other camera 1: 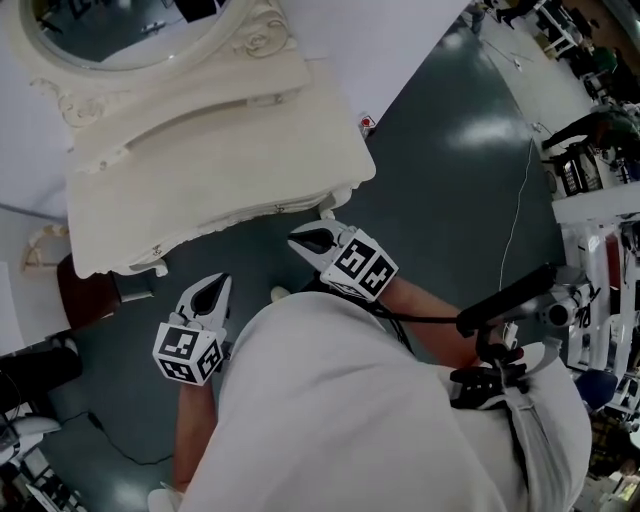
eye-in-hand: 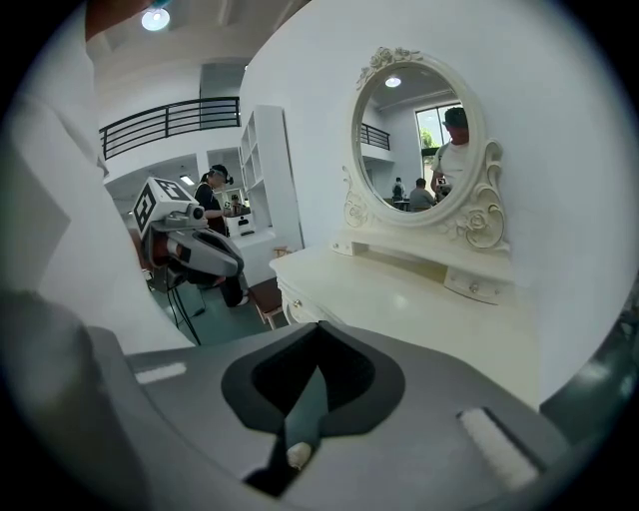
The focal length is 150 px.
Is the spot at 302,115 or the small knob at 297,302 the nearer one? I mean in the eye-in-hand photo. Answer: the small knob at 297,302
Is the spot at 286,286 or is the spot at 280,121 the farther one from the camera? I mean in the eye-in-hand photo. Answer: the spot at 280,121
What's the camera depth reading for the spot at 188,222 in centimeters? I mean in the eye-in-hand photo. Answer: 17.7 cm
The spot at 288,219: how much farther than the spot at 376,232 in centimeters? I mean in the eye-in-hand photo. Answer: 69.7 cm
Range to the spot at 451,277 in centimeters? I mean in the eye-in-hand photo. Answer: 35.3 cm
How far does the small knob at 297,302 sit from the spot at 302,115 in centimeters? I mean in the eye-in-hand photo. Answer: 125.2 cm
